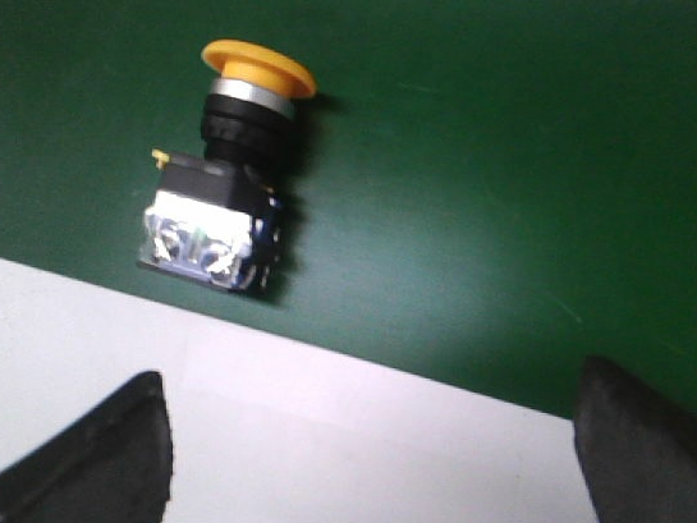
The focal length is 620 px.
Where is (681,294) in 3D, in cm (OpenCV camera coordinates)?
(10.2, 1.0, 18.9)

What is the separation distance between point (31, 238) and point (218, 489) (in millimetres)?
130

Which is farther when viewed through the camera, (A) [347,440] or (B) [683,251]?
(A) [347,440]

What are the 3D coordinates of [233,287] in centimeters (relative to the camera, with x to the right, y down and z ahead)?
(-3.6, 0.8, 20.0)

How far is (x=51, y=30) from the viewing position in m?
0.244

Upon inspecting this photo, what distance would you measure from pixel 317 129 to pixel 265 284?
5.7cm

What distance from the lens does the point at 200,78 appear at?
0.755 feet

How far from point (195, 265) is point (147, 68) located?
8.6 cm

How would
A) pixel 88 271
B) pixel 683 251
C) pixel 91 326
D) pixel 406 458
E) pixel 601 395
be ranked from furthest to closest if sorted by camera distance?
pixel 91 326, pixel 406 458, pixel 88 271, pixel 683 251, pixel 601 395

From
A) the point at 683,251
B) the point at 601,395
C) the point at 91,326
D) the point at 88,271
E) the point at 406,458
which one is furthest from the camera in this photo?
the point at 91,326

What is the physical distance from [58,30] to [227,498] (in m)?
0.202

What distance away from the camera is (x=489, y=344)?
199 mm

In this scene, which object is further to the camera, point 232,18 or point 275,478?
point 275,478

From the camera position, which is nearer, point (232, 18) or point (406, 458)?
point (232, 18)

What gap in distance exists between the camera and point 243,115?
195mm

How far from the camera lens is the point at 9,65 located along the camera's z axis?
246 mm

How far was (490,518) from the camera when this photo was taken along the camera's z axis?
0.254 metres

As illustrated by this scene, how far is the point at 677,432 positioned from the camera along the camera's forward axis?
0.280 ft

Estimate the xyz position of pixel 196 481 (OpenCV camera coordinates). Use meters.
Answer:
(-0.066, 0.096, 0.282)

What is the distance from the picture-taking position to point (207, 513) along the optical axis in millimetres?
278

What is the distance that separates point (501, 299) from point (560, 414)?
39 mm

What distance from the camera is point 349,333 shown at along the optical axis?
208mm

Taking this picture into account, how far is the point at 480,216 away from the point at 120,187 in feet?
0.423
